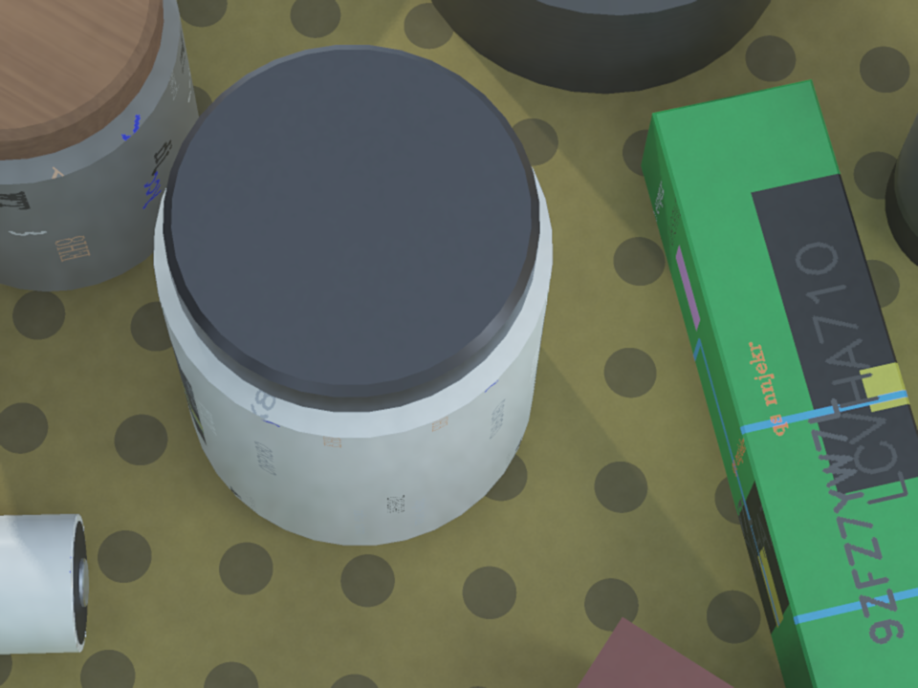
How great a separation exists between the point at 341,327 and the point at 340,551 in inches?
4.78

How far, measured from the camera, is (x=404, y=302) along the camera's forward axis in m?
0.558

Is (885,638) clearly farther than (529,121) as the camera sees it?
No

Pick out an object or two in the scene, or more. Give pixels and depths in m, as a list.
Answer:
- jar (355, 290): 0.559 m

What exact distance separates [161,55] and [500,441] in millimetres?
119

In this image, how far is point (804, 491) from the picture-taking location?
2.079 ft

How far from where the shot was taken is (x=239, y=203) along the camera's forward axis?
0.564 m

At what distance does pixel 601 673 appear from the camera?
599 millimetres

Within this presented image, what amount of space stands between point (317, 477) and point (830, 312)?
135mm

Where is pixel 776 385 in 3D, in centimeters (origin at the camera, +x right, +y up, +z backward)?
(7.6, -1.0, -64.2)

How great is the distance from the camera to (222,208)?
0.564 meters

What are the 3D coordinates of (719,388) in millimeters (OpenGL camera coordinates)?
(63, -11, -655)

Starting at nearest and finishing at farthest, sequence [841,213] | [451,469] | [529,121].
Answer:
[451,469] → [841,213] → [529,121]

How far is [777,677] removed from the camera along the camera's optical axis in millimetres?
656

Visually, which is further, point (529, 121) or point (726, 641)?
point (529, 121)

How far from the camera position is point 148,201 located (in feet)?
2.140

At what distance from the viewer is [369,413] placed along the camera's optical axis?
567 mm

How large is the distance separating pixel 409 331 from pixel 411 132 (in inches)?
1.75
